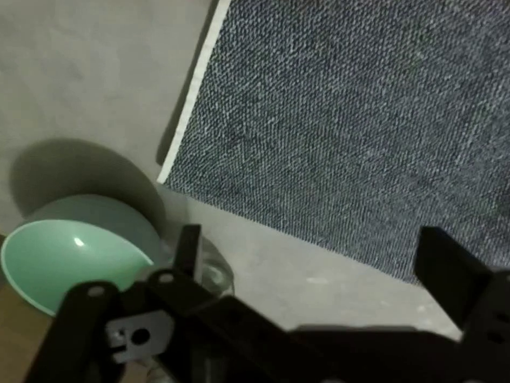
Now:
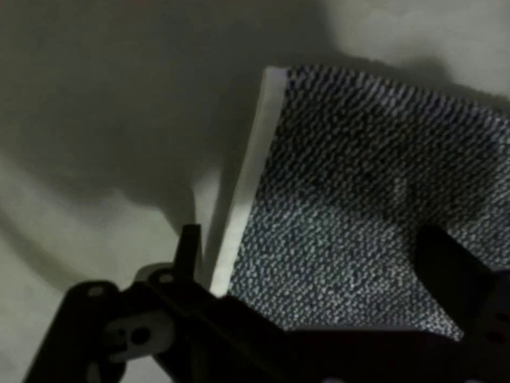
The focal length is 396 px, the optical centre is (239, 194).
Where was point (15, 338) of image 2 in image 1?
[90, 61]
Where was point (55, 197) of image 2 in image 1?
out of view
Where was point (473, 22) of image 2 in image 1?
out of view
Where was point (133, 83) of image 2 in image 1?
out of view
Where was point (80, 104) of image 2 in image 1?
out of view
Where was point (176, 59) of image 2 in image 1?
out of view
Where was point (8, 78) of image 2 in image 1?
out of view
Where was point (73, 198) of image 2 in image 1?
out of view
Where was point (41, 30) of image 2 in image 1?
out of view
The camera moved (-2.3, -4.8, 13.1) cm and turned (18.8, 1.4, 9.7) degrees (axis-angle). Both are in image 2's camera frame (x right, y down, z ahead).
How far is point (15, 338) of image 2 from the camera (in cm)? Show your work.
In image 1: (90, 61)
Lens distortion: small
Without the rotation = (90, 61) rotated by (-18.8, -1.4, -9.7) degrees = (77, 221)
Parallax in y = 221 − 338 = -117 px
Pixels from centre = 221 − 194 = 27 px
Depth = (focal length × move down − pixels from centre × move ahead) / parallax = (396 × (-4.8) − 27 × 13.1) / (-117) = (-1900.8 − 353.7) / (-117) = -2254.5 / (-117) = 19.3 cm
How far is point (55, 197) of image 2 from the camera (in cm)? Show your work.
In image 1: out of view, so can't triangulate
Estimated depth ≈ 16.4 cm
